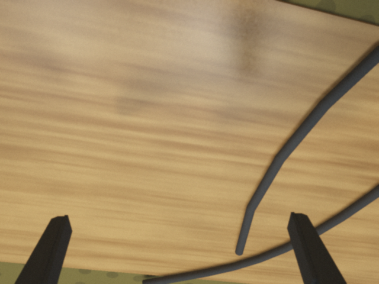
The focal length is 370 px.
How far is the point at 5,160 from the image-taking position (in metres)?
0.205

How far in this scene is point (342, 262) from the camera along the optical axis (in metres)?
0.290

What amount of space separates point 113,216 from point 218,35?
13.8 centimetres

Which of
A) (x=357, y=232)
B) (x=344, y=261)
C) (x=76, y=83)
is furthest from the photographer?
(x=344, y=261)

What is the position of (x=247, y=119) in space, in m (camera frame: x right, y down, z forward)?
(0.031, -0.012, 0.196)

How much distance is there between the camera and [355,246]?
0.909ft

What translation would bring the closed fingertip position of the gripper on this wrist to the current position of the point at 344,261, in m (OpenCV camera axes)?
(0.126, 0.064, 0.151)

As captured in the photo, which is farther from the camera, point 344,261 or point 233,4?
point 344,261

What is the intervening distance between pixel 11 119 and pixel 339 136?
0.177 meters

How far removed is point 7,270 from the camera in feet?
0.911

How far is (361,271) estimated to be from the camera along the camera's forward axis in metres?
0.300

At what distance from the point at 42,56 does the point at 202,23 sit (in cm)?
7.4

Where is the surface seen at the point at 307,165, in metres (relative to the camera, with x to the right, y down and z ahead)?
(0.071, 0.014, 0.220)

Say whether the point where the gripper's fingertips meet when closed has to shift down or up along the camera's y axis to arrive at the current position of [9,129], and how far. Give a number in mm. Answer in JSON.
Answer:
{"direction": "up", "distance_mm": 37}

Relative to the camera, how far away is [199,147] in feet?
0.677

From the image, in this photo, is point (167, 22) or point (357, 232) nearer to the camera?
point (167, 22)

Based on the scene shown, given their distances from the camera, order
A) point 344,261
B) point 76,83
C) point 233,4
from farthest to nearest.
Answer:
point 344,261, point 76,83, point 233,4

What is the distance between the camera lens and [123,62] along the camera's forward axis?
0.171m

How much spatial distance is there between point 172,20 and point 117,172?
9.7 centimetres

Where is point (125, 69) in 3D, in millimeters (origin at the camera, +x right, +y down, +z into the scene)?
(-30, -35, 173)

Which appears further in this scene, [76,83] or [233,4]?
[76,83]

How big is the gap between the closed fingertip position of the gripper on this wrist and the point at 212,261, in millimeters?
156

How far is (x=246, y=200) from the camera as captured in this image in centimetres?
23.7

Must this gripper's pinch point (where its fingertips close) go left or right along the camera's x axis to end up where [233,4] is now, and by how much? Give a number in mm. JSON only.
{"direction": "right", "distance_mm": 22}

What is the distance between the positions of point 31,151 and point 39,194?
36 millimetres

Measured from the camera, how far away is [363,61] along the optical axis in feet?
0.568
